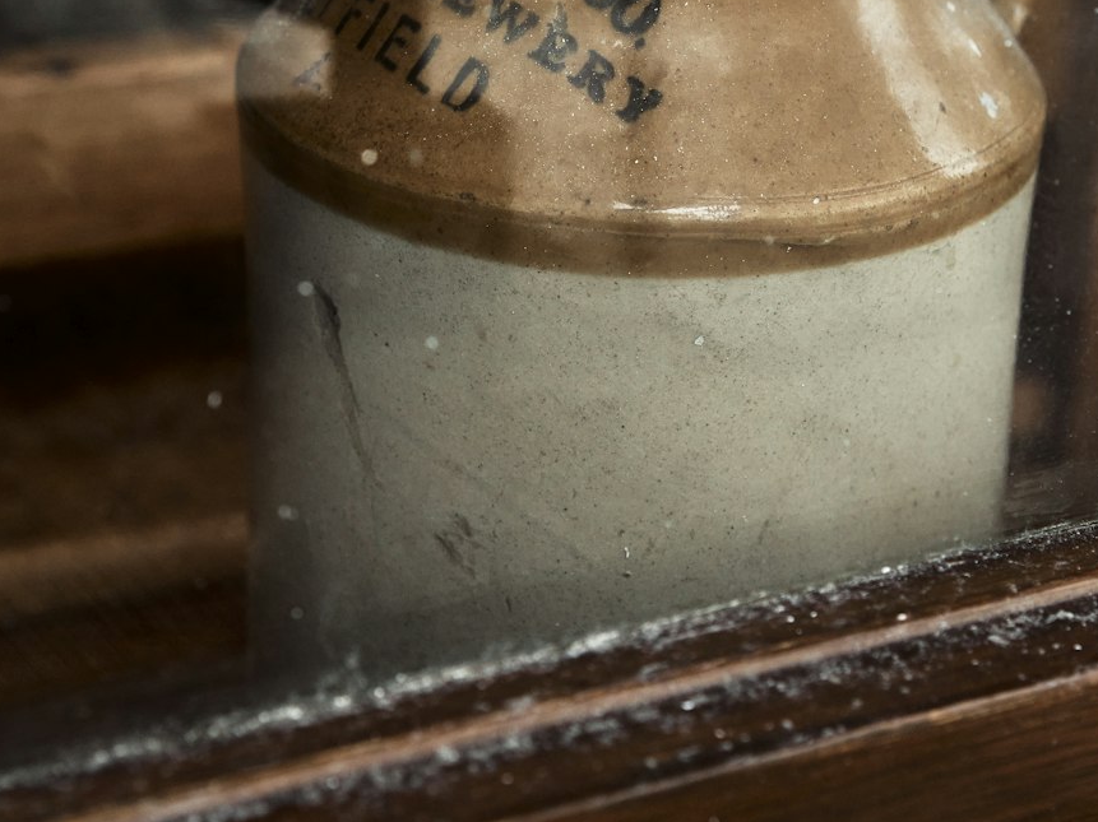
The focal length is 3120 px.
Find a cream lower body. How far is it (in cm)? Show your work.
Location: (598, 436)
Edges: (254, 470), (1011, 390)
Apparent size = √((1011 - 254)² + (470 - 390)²) = 761 px
Actual size ≈ 19.0 cm
Distance = focal length × actual size / apparent size = 3120 × 19.0 / 761 = 77.9 cm
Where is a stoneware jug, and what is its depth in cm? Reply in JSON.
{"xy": [645, 154], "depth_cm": 75.6}
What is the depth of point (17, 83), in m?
1.039
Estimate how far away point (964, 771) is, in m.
0.704
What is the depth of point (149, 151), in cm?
104.4
